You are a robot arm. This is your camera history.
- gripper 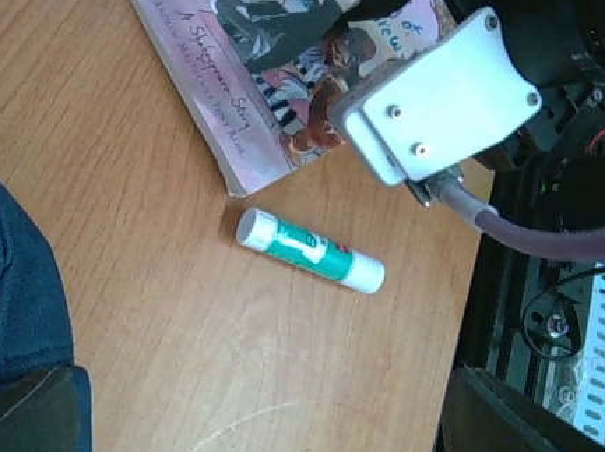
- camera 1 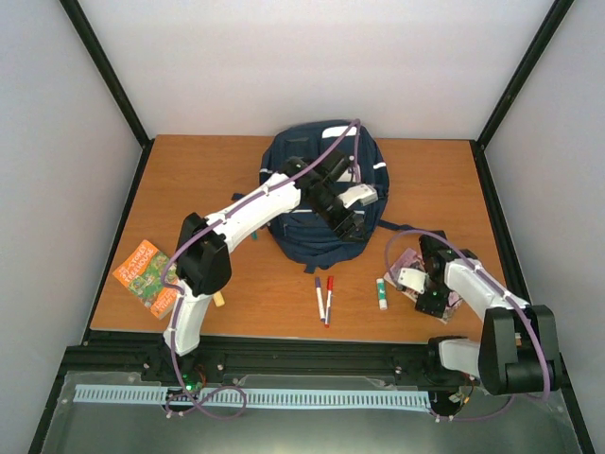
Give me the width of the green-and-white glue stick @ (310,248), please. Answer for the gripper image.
The true width of the green-and-white glue stick @ (310,248) is 1.8 cm.

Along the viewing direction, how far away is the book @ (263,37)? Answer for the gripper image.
The estimated depth of the book @ (263,37) from the camera is 29.3 cm.

